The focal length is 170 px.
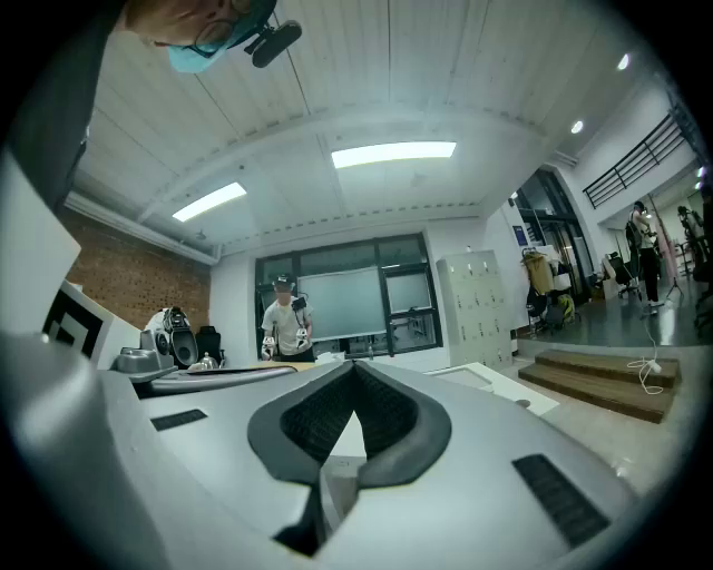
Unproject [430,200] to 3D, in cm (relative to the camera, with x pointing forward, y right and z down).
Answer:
(259.0, 126.3, -138.0)

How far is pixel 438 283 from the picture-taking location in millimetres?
2726

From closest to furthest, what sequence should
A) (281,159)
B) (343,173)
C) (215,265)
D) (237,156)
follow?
(237,156)
(281,159)
(343,173)
(215,265)

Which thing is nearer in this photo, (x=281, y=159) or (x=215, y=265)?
(x=281, y=159)

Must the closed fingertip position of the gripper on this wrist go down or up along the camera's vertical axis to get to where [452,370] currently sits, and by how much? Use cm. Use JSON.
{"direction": "down", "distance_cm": 40.9}

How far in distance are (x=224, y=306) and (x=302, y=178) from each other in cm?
294.9

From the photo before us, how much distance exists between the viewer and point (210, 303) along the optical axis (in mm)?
3002

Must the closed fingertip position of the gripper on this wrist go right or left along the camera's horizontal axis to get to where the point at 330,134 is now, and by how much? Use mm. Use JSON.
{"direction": "left", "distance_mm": 257}

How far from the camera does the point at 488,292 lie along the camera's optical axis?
2107 mm

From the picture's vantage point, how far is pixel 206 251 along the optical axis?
10.117ft

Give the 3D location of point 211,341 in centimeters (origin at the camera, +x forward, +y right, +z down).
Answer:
(263.4, -291.0, 119.9)

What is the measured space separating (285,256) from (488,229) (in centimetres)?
413.8

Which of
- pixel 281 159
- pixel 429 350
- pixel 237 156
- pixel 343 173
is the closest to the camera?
pixel 237 156

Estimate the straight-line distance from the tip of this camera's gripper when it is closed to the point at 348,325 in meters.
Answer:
2.98

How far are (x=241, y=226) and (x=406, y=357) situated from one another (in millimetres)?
3682

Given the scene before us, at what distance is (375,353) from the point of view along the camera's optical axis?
2.83 meters

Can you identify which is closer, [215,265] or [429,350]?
[429,350]

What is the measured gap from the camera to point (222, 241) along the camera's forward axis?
2954 millimetres

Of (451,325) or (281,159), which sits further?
(451,325)

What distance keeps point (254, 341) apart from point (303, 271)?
1.73 metres

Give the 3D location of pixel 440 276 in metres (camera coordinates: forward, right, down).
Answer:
(2.522, 1.337, -0.075)

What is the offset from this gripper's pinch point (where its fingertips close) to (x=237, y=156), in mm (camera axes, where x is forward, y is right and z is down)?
(1059, -1112, -1230)

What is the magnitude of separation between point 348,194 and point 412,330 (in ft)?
8.22

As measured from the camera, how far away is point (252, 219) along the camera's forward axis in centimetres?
252.0

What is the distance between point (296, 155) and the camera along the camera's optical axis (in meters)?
1.54

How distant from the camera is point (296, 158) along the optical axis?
158.4 cm

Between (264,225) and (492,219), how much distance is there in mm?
4427
